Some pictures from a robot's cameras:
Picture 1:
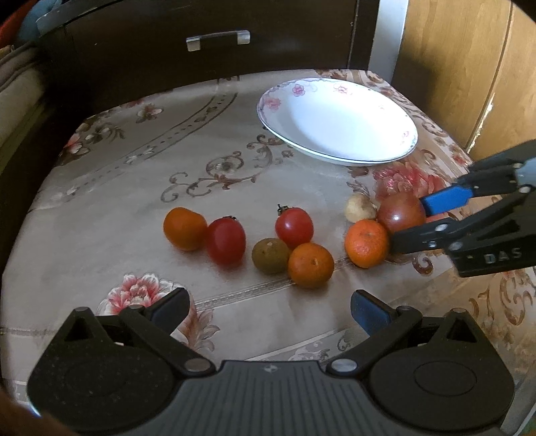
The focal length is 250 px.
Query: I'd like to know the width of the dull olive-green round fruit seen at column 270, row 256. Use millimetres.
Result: 25
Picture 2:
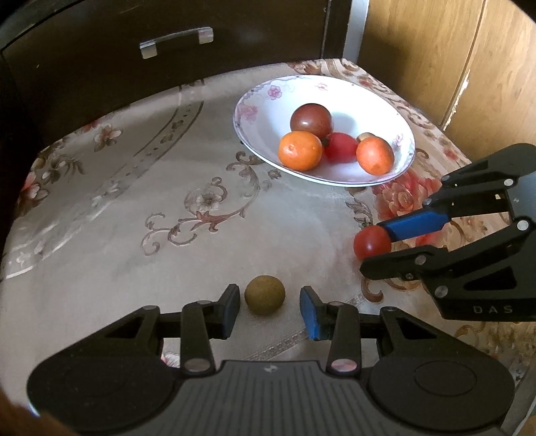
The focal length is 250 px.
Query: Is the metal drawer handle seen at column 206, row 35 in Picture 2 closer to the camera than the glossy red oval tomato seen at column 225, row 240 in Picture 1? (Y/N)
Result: N
